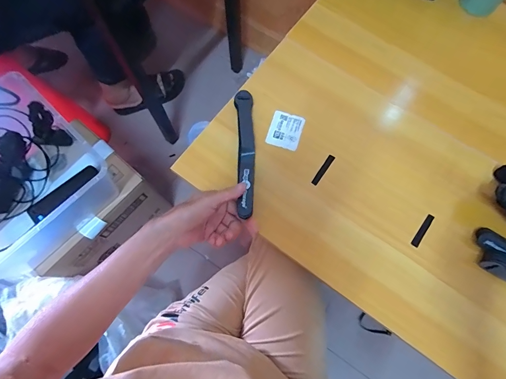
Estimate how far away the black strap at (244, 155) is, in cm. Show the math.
Edge pixels: (243, 89), (247, 219)
Actual size ≈ 18.7 cm
Size in pixels = √((247 − 243)² + (219 − 89)²) = 130 px
Focal length ≈ 310 px
Depth = focal length × actual size ÷ size in pixels = 310 × 18.7 ÷ 130 = 44.6 cm
